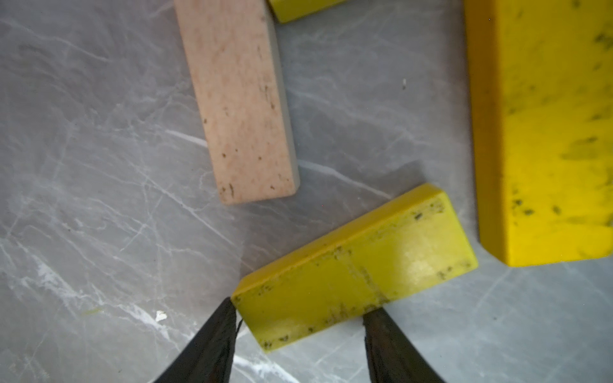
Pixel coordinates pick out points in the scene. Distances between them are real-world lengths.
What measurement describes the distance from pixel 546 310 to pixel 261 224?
0.12 meters

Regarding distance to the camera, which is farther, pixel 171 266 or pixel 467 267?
pixel 171 266

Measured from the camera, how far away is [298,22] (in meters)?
0.08

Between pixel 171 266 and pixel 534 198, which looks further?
pixel 171 266

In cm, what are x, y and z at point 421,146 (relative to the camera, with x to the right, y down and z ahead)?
(4.7, -1.5, 8.2)

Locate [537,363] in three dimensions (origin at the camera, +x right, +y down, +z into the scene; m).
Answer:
(0.103, 0.071, 0.094)

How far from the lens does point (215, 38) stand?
0.238 feet

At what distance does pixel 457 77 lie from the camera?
0.08m

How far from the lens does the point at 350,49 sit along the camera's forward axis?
0.08m

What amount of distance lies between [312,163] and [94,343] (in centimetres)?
16.4

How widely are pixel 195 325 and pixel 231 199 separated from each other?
7.8 cm

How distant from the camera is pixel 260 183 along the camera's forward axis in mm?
79

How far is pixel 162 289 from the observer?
0.11 meters

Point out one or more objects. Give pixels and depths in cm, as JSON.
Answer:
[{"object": "yellow block", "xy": [355, 268], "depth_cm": 7.9}, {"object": "yellow side plank", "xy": [544, 132], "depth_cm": 6.5}, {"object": "tan plank", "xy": [242, 99], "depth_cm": 7.4}]

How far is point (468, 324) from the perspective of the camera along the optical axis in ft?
0.31

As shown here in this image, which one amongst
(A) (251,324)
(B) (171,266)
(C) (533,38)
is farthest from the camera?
(B) (171,266)

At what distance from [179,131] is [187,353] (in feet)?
0.26

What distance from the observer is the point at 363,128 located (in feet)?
0.28
